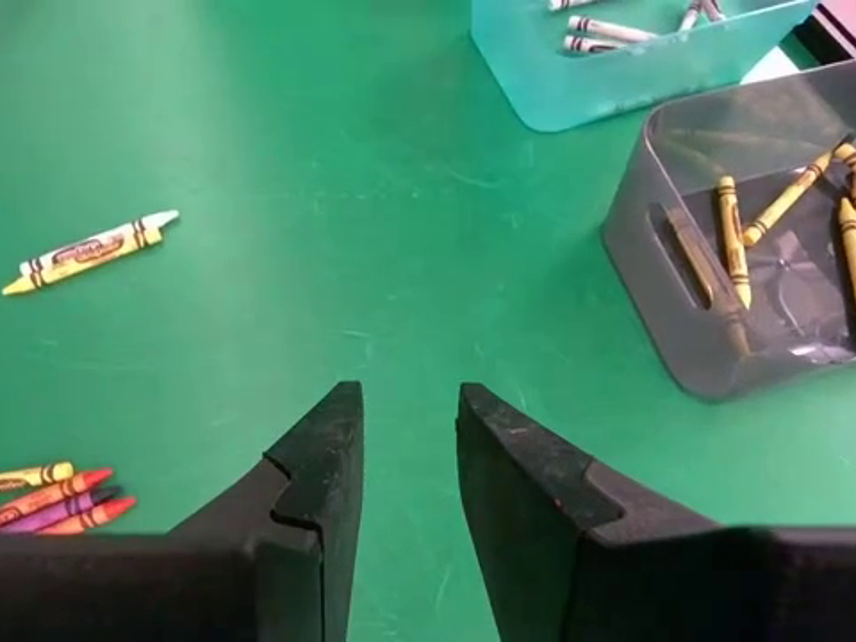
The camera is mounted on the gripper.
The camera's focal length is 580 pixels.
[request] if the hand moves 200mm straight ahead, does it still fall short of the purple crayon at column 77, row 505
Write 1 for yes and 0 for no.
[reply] 0
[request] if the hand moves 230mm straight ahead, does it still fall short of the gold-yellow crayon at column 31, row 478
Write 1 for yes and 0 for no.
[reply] 0
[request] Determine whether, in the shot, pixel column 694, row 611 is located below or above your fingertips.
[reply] below
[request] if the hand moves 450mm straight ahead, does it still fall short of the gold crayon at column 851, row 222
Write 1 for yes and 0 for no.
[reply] 0
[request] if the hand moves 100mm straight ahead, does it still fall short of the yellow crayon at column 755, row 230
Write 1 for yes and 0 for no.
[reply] 1
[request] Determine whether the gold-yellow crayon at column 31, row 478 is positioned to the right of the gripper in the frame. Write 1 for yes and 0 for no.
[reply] 0
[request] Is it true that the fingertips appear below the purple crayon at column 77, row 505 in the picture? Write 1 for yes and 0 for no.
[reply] 0
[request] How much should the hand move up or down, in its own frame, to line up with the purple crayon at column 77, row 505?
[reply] down: 124mm
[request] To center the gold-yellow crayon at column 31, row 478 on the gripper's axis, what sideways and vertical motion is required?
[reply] left: 172mm, down: 115mm
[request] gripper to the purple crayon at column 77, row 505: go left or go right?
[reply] left
